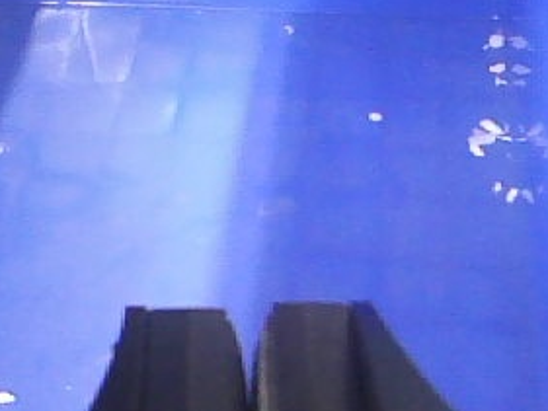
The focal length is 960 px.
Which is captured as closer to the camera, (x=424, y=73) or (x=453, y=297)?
(x=453, y=297)

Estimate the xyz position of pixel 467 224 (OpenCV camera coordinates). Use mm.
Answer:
(81, 8, 412)

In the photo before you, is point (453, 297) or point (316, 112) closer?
point (453, 297)

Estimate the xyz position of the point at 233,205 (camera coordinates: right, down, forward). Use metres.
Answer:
(-0.018, 0.000, 0.424)

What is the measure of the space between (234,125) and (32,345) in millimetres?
139

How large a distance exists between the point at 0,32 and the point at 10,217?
0.127m

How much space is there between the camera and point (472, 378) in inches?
14.48

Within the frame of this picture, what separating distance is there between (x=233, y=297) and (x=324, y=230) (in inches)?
1.95

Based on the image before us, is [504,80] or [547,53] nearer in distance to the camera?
[547,53]

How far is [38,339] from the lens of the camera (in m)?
0.384

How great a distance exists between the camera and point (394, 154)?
439 mm

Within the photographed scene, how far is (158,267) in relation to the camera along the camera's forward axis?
1.326 feet

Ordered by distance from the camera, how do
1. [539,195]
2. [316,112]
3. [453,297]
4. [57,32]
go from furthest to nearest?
[57,32], [316,112], [539,195], [453,297]

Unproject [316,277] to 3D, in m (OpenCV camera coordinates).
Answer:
(0.017, 0.029, 0.398)

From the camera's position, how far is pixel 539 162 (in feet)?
1.412

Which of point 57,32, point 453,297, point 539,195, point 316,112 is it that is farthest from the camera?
point 57,32

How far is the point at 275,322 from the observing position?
0.107 m

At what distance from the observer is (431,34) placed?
48.8 cm

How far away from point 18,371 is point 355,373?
0.298 metres

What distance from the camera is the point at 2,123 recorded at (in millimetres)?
460

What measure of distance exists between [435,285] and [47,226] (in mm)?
165

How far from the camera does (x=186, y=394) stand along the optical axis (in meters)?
0.098
